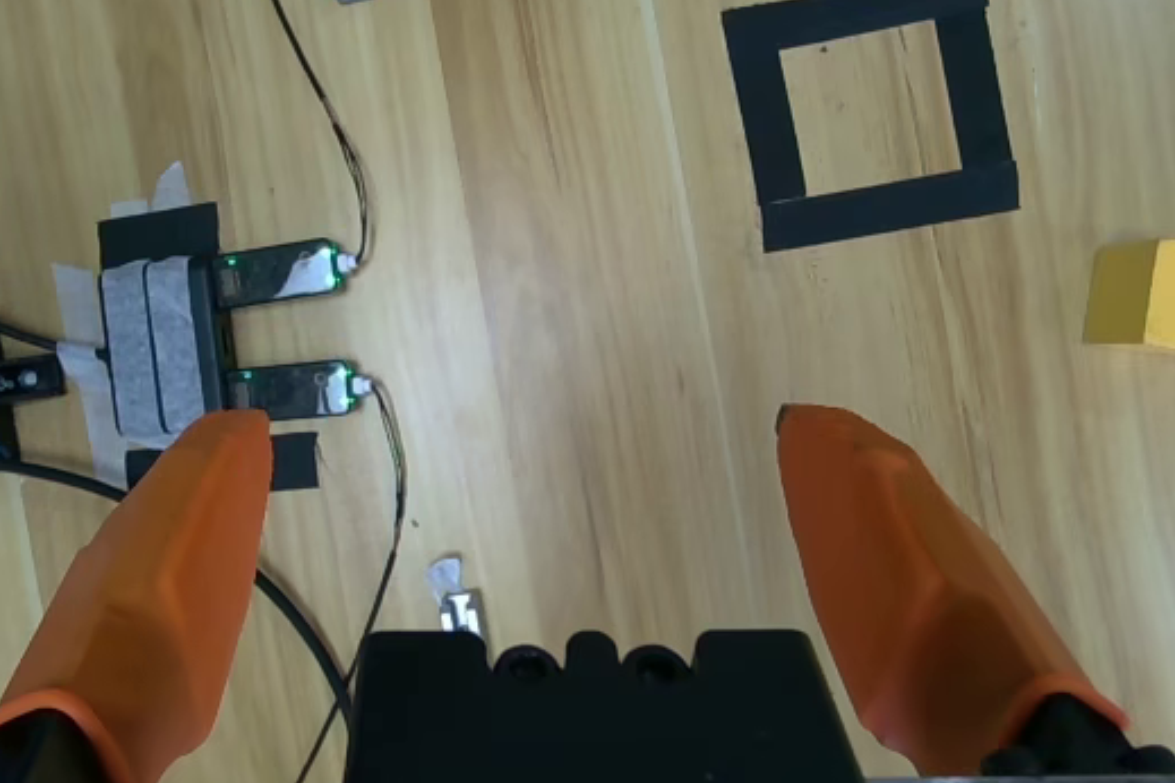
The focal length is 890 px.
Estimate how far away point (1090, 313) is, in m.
0.35
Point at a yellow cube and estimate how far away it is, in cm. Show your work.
Pixel: (1153, 288)
Edges: (1150, 241), (1150, 345)
Span in the image = 345 - 241 = 104 px
True span ≈ 3.8 cm
Distance from the camera = focal length * true span / span in the image = 890 * 3.8 / 104 = 32.5 cm
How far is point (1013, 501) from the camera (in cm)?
35.8
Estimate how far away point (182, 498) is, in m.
0.11
